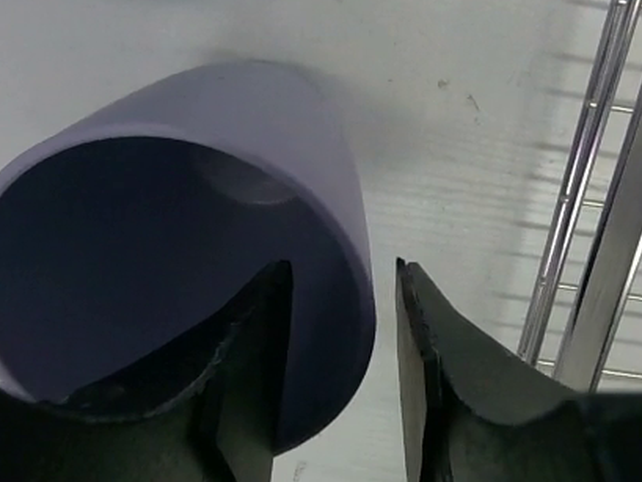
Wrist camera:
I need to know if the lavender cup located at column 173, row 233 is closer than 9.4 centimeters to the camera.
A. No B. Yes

A

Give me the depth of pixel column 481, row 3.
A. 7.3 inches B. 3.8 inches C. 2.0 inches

A

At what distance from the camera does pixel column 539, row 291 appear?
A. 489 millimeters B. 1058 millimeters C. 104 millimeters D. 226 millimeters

D

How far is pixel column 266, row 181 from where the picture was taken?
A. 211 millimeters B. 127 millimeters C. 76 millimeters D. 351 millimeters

A

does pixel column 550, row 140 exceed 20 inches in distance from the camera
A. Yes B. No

B

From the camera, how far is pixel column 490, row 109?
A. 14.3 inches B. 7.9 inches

B

